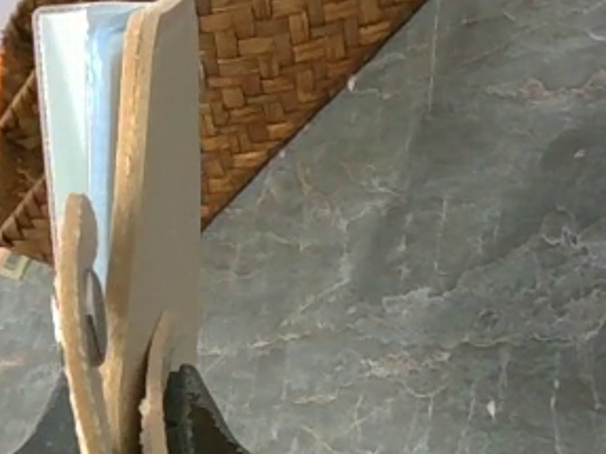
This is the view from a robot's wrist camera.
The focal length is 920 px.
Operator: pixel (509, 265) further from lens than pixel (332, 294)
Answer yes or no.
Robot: no
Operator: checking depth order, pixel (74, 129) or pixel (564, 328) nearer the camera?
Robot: Closer: pixel (74, 129)
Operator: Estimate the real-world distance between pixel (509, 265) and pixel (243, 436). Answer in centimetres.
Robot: Somewhere around 12.1 centimetres.
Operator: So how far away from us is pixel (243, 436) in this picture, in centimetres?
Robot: Roughly 33.8 centimetres.
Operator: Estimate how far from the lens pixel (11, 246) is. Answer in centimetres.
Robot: Roughly 40.3 centimetres.
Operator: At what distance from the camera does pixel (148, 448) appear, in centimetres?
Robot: The depth is 10.2 centimetres.
